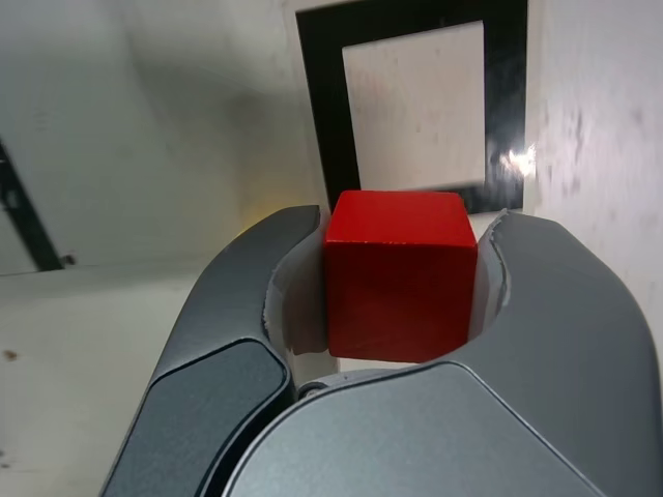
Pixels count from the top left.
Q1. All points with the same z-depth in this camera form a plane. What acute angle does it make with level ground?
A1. 26°

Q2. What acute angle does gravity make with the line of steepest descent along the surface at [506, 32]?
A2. 90°

